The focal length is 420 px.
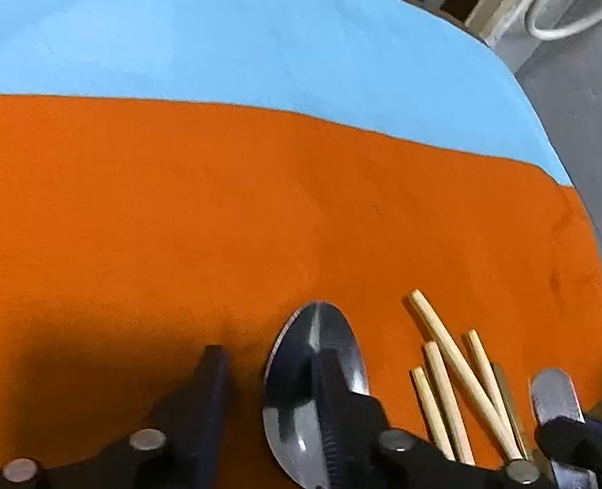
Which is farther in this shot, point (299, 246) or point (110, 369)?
point (299, 246)

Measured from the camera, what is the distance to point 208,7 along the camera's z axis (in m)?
0.19

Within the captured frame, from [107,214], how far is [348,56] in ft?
0.51

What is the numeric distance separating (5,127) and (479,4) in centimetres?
84.4

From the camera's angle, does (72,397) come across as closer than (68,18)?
Yes

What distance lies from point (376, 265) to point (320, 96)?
0.276 ft

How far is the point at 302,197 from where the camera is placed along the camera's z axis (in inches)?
6.06

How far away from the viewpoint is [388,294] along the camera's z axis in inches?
5.90

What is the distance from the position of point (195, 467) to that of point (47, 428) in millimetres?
46

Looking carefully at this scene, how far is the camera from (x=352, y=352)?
5.11 inches

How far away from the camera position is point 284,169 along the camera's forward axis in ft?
0.52

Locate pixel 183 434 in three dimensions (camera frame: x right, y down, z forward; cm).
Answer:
(-2.5, 4.1, 8.2)

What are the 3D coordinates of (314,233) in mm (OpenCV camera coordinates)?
(5, -4, 149)

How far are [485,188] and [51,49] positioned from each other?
218mm

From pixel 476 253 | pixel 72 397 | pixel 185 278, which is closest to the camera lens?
pixel 72 397

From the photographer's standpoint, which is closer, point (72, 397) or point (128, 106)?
point (72, 397)

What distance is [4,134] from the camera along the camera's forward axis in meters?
0.12

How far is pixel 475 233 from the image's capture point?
18.8 centimetres

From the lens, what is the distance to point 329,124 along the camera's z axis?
18.0 cm

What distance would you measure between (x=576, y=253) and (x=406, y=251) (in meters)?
0.15

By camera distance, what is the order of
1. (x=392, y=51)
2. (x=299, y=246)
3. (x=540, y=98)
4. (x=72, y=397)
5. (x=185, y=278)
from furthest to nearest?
(x=540, y=98) → (x=392, y=51) → (x=299, y=246) → (x=185, y=278) → (x=72, y=397)

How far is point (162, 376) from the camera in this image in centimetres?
10.7

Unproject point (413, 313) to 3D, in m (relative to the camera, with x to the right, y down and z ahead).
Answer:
(0.041, 0.025, 0.150)
